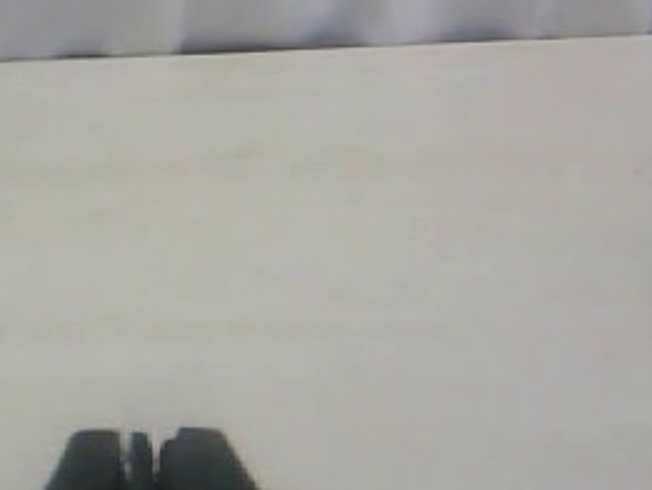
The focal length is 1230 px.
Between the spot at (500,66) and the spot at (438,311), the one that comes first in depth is the spot at (438,311).
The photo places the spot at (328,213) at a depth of 55cm.
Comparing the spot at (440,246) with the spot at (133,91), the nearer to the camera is the spot at (440,246).
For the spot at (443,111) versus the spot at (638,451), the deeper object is the spot at (443,111).
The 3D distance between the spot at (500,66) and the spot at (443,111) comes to 7cm.
